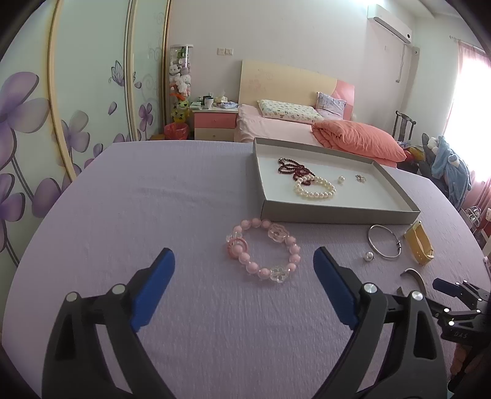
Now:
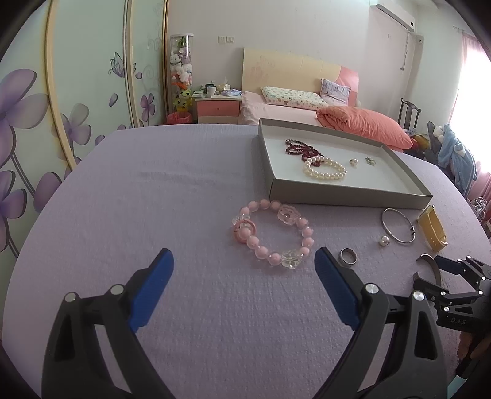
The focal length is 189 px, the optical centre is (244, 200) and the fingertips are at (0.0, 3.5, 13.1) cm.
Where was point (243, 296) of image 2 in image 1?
[235, 306]
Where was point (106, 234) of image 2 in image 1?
[107, 247]
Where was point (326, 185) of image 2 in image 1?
[315, 205]
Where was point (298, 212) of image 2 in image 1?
[287, 230]
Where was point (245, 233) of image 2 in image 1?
[238, 250]
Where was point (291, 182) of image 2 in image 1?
[281, 203]
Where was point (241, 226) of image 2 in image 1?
[234, 244]
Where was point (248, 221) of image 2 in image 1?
[240, 239]
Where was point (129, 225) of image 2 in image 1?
[129, 239]
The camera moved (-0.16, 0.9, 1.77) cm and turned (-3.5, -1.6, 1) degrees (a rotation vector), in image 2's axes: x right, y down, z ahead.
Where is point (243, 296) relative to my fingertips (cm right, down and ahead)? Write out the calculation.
Match in image 1: (235, 306)
Lens distortion: too large to triangulate
Estimated depth ~ 14.2 cm
Right of the camera ~ -0.1 cm
Down from the camera ~ 8.0 cm
From the fingertips = (right, down, depth) - fingertips = (-0.1, 8.0, 14.2) - (0.0, 3.5, 13.1) = (-0.1, 4.5, 1.1) cm
Between the fingers? no
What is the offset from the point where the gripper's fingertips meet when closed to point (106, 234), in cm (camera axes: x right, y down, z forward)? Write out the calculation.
Match in image 1: (107, 247)
Lens distortion: noticeable, but triangulation still works here
With the camera's turn undone = (107, 247) rotated by (3.5, 1.6, -1) degrees = (117, 236)
Parallax in x = 117 - 106 = 11 px
Pixels from centre = 117 - 244 = -127 px
Depth = (focal length * move right - pixels from centre * move ahead) / parallax = (189 * (-0.16) - (-127) * 1.77) / 11 = (-30.24 - (-224.79)) / 11 = 194.55 / 11 = 17.7 cm
Right of the camera ~ -16.5 cm
Down from the camera ~ 4.1 cm
From the fingertips = (right, down, depth) - fingertips = (-16.5, 4.1, 17.7) - (0.0, 3.5, 13.1) = (-16.5, 0.6, 4.6) cm
Between the fingers? no
